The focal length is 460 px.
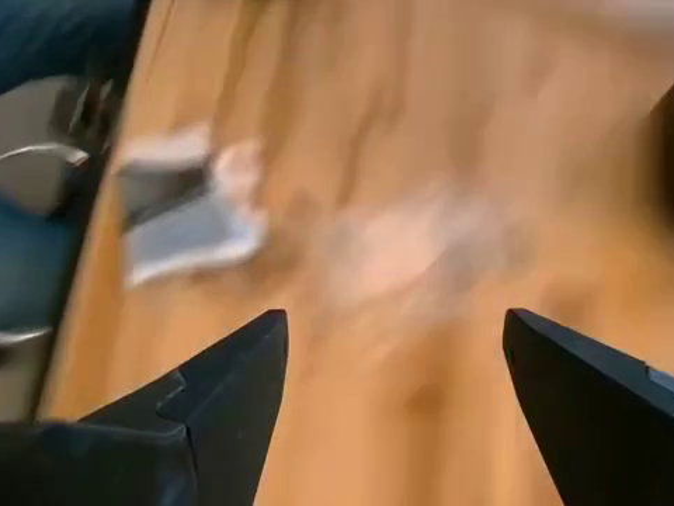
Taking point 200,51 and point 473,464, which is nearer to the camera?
point 473,464

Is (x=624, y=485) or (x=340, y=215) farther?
(x=340, y=215)

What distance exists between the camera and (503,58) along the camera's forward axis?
407mm

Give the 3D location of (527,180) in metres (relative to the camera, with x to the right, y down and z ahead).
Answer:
(0.163, -0.062, 0.382)

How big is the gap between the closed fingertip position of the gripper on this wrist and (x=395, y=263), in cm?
27.7

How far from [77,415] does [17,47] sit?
0.48 m

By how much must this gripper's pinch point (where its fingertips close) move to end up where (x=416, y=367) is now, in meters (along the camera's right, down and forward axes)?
(0.049, 0.074, 0.256)

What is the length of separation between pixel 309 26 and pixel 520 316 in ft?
1.38

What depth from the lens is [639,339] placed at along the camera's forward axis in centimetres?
34.5

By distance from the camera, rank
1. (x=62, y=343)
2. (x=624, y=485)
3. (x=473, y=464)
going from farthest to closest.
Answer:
(x=62, y=343)
(x=473, y=464)
(x=624, y=485)

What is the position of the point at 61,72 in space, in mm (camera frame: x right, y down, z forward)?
(-380, -249, 639)

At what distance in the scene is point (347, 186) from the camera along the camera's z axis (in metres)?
0.40

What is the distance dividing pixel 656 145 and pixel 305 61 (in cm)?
32.1

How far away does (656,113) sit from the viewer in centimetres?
37.5

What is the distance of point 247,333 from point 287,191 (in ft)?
1.08

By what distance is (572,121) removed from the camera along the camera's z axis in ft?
1.27

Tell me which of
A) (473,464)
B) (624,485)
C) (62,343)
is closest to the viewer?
(624,485)

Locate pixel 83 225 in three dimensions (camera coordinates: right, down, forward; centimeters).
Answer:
(-23.7, -2.6, 43.4)

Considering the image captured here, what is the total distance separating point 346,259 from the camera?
15.35 inches

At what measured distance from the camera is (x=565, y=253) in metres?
0.36

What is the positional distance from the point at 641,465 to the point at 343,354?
12.60 inches

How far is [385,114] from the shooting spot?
0.41 metres

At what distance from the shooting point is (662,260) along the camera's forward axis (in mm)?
354

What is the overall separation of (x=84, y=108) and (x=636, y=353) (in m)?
0.51

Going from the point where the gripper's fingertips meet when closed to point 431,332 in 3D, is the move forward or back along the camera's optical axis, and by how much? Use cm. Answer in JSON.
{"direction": "forward", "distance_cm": 25.9}

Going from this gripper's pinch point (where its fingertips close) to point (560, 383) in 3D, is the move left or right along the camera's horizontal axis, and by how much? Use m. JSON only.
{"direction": "right", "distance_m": 0.025}
